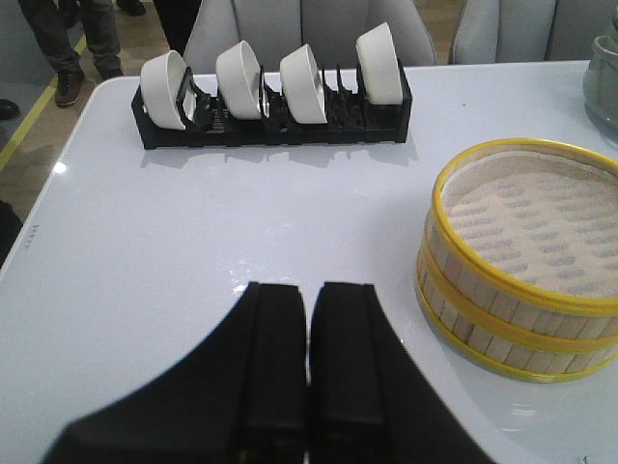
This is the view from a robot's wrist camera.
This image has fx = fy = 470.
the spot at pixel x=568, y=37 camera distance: 0.986 meters.
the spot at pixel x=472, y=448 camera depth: 0.066 meters.
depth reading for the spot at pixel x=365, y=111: 0.721 meters.
